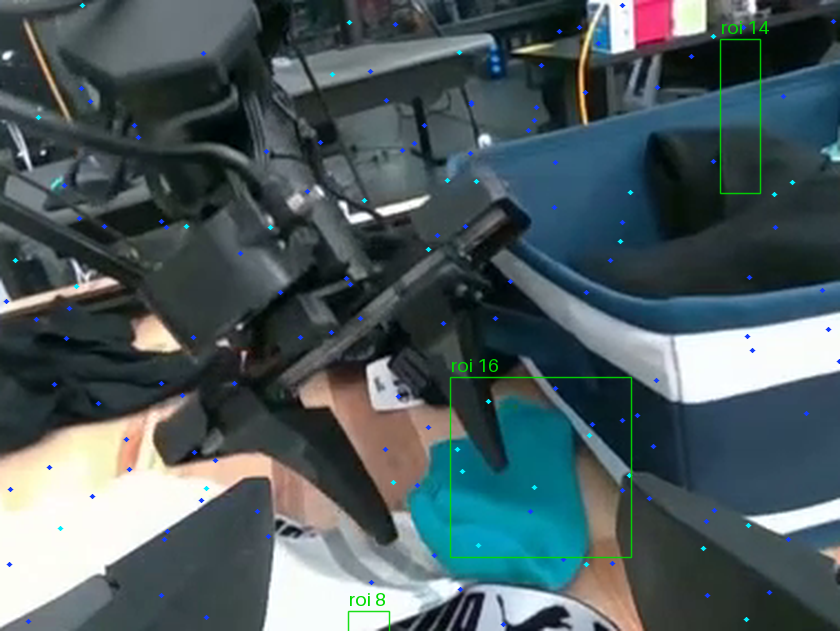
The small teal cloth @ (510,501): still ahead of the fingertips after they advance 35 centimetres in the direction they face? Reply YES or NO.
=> NO
